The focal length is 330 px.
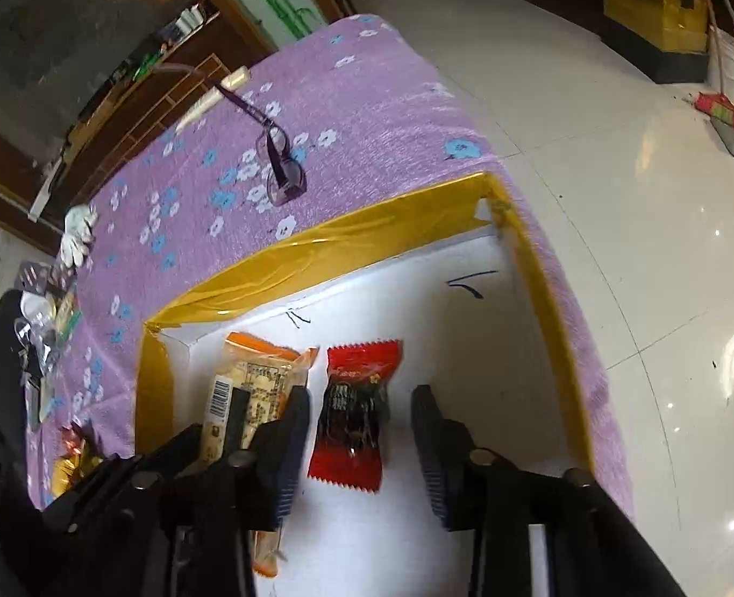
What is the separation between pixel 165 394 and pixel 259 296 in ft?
0.337

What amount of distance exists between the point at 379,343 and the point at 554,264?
0.100m

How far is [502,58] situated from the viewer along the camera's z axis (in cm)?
124.9

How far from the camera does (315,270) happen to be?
0.548 ft

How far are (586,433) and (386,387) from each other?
89 mm

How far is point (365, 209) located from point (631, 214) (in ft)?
3.570

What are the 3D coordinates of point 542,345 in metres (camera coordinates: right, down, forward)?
(0.073, 0.019, 0.122)

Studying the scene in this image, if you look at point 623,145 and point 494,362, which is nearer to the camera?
point 494,362

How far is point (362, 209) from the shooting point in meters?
0.137

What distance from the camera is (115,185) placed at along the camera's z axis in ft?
1.466

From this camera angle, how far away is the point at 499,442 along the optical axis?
0.117m

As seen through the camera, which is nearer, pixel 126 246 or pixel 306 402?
pixel 306 402

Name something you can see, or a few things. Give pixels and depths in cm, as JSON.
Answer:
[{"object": "red candy", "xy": [354, 413], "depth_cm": 13.2}]

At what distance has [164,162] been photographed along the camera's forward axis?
38.0cm

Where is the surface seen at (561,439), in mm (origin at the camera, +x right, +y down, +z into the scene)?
(77, 55, 105)

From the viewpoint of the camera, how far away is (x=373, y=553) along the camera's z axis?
11.7 cm

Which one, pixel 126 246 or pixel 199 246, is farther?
pixel 126 246

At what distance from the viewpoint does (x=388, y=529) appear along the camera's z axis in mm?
120
